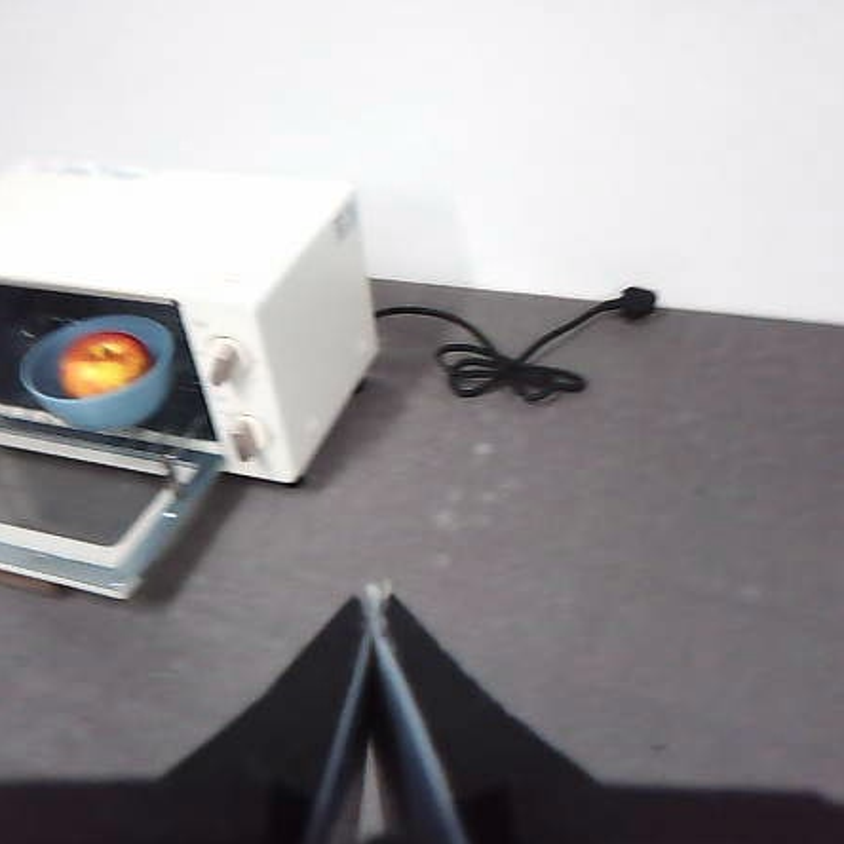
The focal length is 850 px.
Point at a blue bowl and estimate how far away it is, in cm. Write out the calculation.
Location: (122, 407)
Edge pixels: (19, 372), (172, 372)
Apparent size = 172 − 19 = 153 px
Physical size ≈ 12.6 cm
Distance from the camera = focal length × physical size ÷ apparent size = 850 × 12.6 ÷ 153 = 70.0 cm
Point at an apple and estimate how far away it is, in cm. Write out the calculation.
Location: (101, 360)
Edge pixels: (60, 375), (145, 347)
Apparent size = √((145 − 60)² + (375 − 347)²) = 89 px
Physical size ≈ 7.5 cm
Distance from the camera = focal length × physical size ÷ apparent size = 850 × 7.5 ÷ 89 = 71.6 cm
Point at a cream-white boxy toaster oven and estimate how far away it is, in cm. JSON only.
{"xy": [244, 265], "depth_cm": 64.5}
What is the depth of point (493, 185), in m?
0.889
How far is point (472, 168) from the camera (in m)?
0.884
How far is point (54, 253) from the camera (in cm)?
68.1
